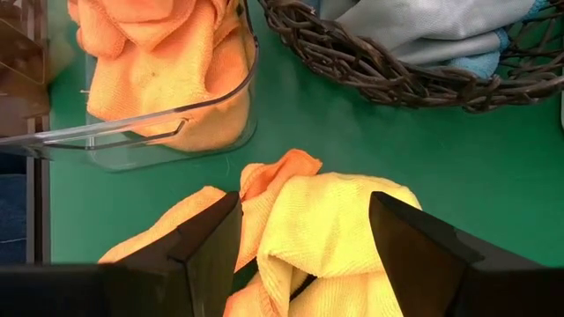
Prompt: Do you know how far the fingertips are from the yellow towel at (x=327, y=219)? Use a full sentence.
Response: Right now, the yellow towel at (x=327, y=219) is 75 mm from the gripper tips.

